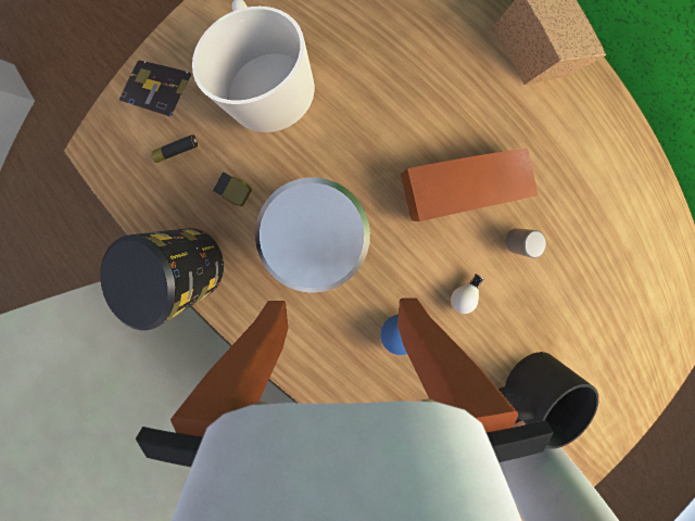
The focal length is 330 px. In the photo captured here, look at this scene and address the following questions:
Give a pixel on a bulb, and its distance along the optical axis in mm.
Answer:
[466, 295], 296 mm

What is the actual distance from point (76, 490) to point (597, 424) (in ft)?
2.568

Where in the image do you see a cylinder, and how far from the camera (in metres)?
(526, 242), 0.275 metres

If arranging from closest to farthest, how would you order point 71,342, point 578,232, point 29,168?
1. point 578,232
2. point 71,342
3. point 29,168

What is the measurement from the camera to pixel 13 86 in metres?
0.702

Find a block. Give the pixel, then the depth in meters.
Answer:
(468, 183), 0.271 meters

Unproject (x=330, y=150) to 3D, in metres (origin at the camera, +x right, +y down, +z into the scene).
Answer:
(-0.016, -0.105, 0.301)

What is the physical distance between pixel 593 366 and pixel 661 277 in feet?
0.578

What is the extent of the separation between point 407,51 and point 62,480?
2.332 ft

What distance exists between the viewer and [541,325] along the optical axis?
328mm

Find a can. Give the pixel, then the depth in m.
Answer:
(312,234), 0.202 m

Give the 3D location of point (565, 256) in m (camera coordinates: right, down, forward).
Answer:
(0.249, -0.004, 0.318)

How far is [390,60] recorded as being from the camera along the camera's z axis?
0.288m

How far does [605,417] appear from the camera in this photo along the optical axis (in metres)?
0.353

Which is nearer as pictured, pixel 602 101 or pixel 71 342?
pixel 602 101

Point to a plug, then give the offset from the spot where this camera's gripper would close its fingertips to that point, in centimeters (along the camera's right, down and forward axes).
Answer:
(232, 189), offset (-10.6, -9.2, 14.7)

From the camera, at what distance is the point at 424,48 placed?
0.938 feet

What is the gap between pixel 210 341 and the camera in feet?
2.920

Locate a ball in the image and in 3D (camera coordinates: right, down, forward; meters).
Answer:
[392, 337], at (0.041, 0.069, 0.289)

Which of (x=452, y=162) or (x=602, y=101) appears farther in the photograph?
(x=602, y=101)

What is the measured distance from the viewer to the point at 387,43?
0.935 feet

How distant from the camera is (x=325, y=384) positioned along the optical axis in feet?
1.094

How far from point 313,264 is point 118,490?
505 mm
